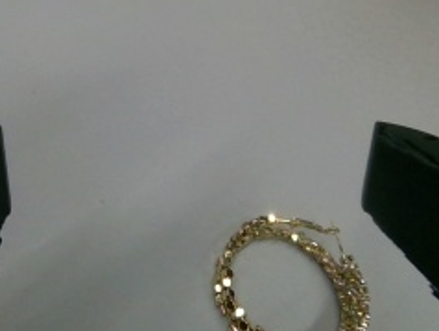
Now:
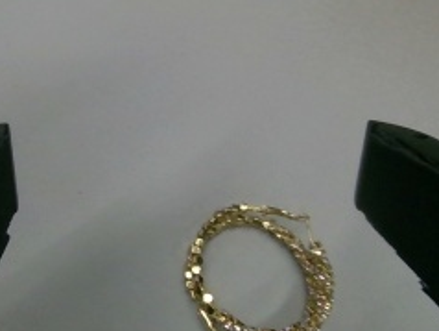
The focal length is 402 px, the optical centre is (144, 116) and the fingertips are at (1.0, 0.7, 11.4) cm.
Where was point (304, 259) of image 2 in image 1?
[335, 274]
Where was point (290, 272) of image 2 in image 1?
[321, 287]
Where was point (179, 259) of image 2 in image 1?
[206, 271]
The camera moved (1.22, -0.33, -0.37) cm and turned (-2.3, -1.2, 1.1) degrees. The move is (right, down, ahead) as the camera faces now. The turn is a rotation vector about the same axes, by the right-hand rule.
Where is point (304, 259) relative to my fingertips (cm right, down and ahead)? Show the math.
Match in image 1: (335, 274)
Lens distortion: small
Without the rotation = (335, 274) rotated by (2.3, 1.2, -1.1) degrees = (345, 253)
Shift in x = 345 - 304 = 41 px
Pixels from centre = 345 - 144 = 201 px
Depth = (focal length * move right - pixels from centre * move ahead) / shift = (402 * 1.22 - 201 * (-0.37)) / 41 = (490.44 - (-74.37)) / 41 = 564.81 / 41 = 13.8 cm
Right of the camera = (x - centre x) * depth / focal length = (304 - 144) * 13.8 / 402 = 5.5 cm
Down from the camera = (y - centre y) * depth / focal length = (259 - 116) * 13.8 / 402 = 4.9 cm
Offset = (right, down, depth) - fingertips = (5.5, 4.9, 13.8) - (1.0, 0.7, 11.4) = (4.5, 4.2, 2.4) cm
Between the fingers? no
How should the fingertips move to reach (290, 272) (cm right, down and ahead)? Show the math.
Match in image 1: (321, 287)
Lens distortion: small
Without the rotation = (321, 287) rotated by (2.3, 1.2, -1.1) degrees = (331, 266)
Shift in x = 331 - 290 = 41 px
Pixels from centre = 331 - 144 = 187 px
Depth = (focal length * move right - pixels from centre * move ahead) / shift = (402 * 1.22 - 187 * (-0.37)) / 41 = (490.44 - (-69.19)) / 41 = 559.63 / 41 = 13.6 cm
Right of the camera = (x - centre x) * depth / focal length = (290 - 144) * 13.6 / 402 = 4.9 cm
Down from the camera = (y - centre y) * depth / focal length = (272 - 116) * 13.6 / 402 = 5.3 cm
Offset = (right, down, depth) - fingertips = (4.9, 5.3, 13.6) - (1.0, 0.7, 11.4) = (3.9, 4.6, 2.2) cm
Between the fingers? no
